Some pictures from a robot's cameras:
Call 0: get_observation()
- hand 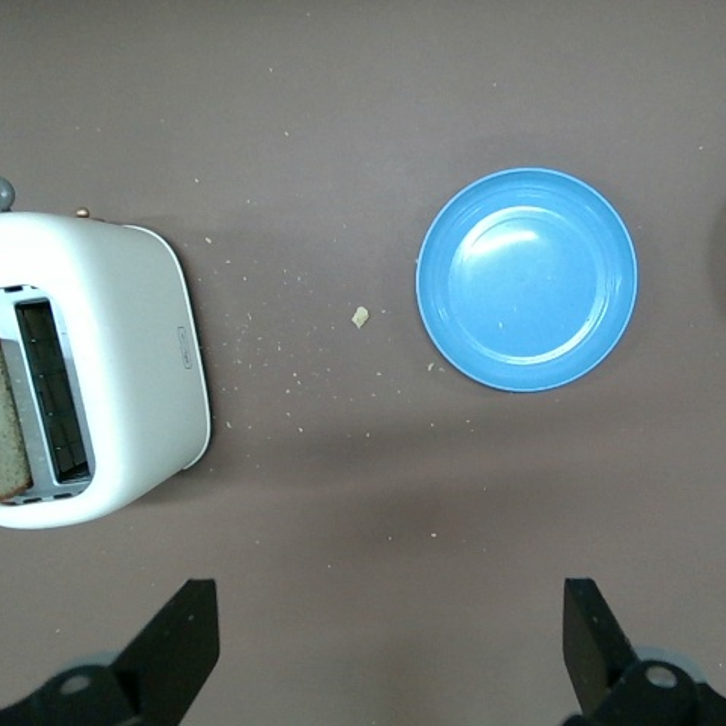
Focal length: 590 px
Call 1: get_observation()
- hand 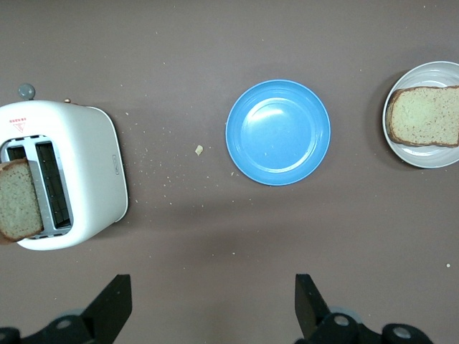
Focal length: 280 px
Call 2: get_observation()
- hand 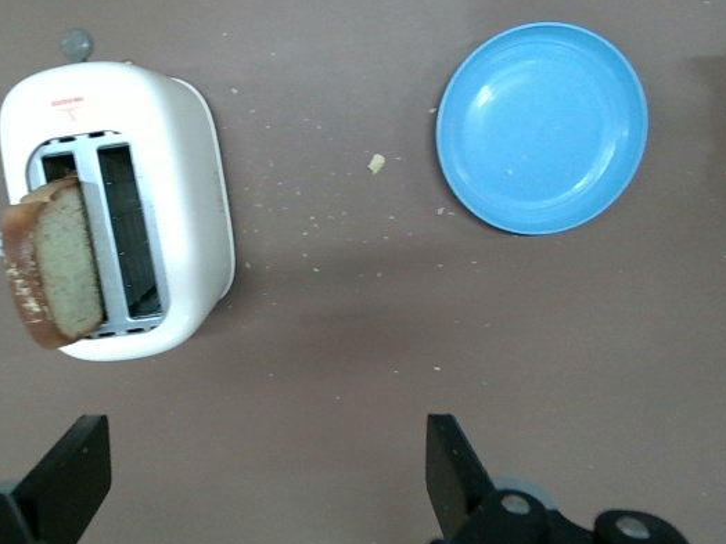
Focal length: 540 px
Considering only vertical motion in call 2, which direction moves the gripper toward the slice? up
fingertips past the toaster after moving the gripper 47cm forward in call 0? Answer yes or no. yes
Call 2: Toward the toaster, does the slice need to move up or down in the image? up
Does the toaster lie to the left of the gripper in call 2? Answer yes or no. yes
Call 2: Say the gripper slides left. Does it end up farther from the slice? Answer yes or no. no
